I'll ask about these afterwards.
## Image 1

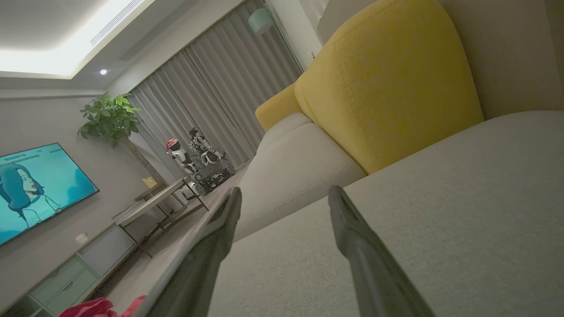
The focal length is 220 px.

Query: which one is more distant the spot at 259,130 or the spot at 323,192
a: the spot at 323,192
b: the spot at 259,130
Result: b
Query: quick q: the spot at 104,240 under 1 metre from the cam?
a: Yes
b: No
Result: b
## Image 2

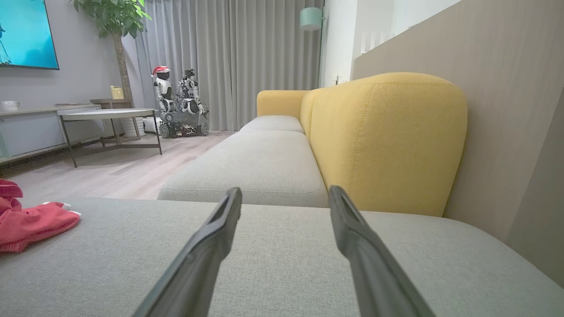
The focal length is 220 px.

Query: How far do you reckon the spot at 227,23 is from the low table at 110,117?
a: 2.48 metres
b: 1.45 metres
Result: a
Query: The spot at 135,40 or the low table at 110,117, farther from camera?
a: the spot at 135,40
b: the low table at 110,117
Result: a
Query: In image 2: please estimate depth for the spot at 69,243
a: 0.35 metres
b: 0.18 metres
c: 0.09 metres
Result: a
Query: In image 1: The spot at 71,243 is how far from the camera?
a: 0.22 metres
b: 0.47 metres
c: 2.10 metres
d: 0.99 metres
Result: c
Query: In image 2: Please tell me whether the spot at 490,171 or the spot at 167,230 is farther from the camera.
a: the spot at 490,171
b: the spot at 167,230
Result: a
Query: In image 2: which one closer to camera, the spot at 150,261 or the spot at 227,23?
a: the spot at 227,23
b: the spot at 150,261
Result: b
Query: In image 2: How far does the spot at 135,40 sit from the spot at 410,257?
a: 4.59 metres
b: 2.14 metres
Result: a
